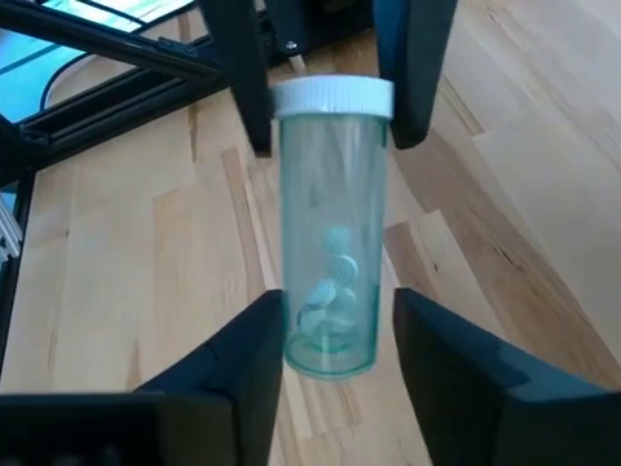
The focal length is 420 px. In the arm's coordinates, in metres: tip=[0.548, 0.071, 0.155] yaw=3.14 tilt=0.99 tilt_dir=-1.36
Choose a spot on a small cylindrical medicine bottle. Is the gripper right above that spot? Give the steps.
Small cylindrical medicine bottle: at (331, 233)
Spot straight below the gripper: (345, 305)
Error right in the picture ~ 0.003 m
Error up in the picture ~ 0.005 m
Picture right, in the arm's axes = (cos(yaw), sin(yaw)) = (cos(3.14), sin(3.14)) = (-1.000, 0.002)
Picture up, in the arm's axes = (-sin(yaw), cos(yaw)) = (-0.002, -1.000)
Move = error right * picture right + error up * picture up = 0.003 * (-1.000, 0.002) + 0.005 * (-0.002, -1.000) = (-0.003, -0.005) m
New position = tip + move = (0.548, 0.071) + (-0.003, -0.005) = (0.545, 0.066) m
Length of the move = sqrt((-0.003)**2 + (-0.005)**2) = 0.006 m
Lined up (within 0.02 m)? 0.006 < 0.02, so yes
